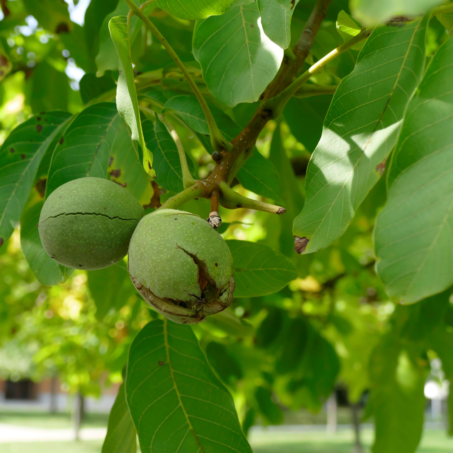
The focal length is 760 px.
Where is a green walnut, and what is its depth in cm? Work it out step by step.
Pixel: (181, 266)
Edges: (145, 216), (215, 311)
Apparent size = sqrt((215 - 145)^2 + (311 - 216)^2) = 118 px
Real size: about 4.7 cm
Distance from the camera = focal length * real size / apparent size = 760 * 4.7 / 118 = 30.3 cm
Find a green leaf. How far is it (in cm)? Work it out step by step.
Pixel: (360, 132)
Edges: (306, 252), (418, 20)
Apparent size = sqrt((418 - 306)^2 + (252 - 20)^2) = 258 px
Real size: about 10.8 cm
Distance from the camera = focal length * real size / apparent size = 760 * 10.8 / 258 = 31.8 cm
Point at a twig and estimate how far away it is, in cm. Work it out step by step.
Pixel: (245, 202)
Edges: (221, 194), (284, 212)
Apparent size = sqrt((284 - 221)^2 + (212 - 194)^2) = 66 px
Real size: about 2.8 cm
Distance from the camera = focal length * real size / apparent size = 760 * 2.8 / 66 = 32.2 cm
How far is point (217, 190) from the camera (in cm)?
32.3
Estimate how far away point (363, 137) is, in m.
0.317
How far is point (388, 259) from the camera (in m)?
0.276
